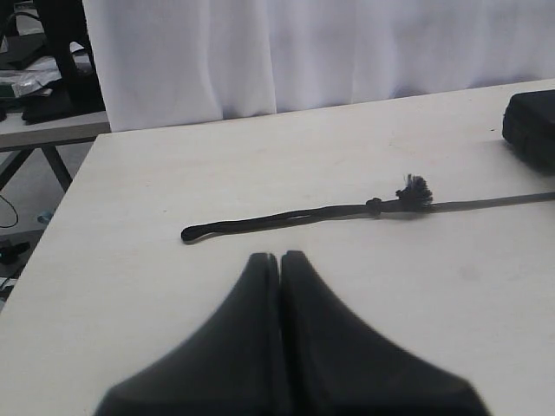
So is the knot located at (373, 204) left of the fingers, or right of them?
Right.
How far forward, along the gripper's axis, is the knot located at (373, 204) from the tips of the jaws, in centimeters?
~32 centimeters.
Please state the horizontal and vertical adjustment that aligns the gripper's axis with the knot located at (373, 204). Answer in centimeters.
Right by 10 centimeters, down by 10 centimeters.
